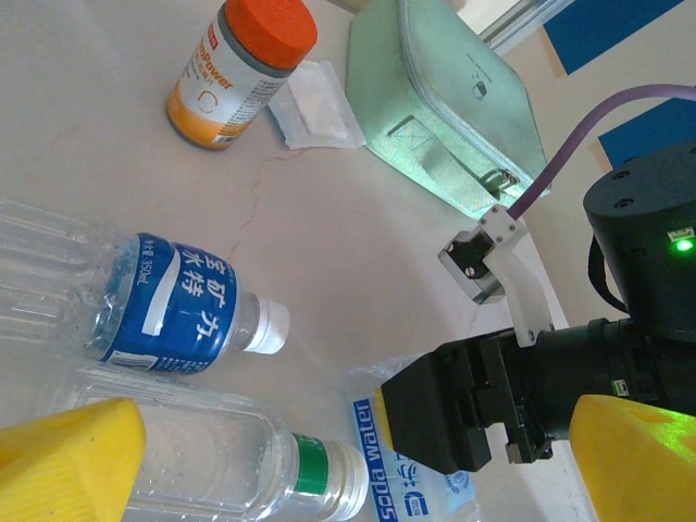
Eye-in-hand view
<question>Looking at this image, which object is closer to the gripper's fingertips: the white packet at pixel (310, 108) or the blue-labelled bottle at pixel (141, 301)?</question>
<answer>the blue-labelled bottle</answer>
<question>Regarding the picture, is the orange-capped jar down or up from the blue-labelled bottle?</question>
<answer>up</answer>
<question>in terms of distance from the camera, is the white packet farther or closer than the orange-capped jar?</question>
<answer>farther</answer>
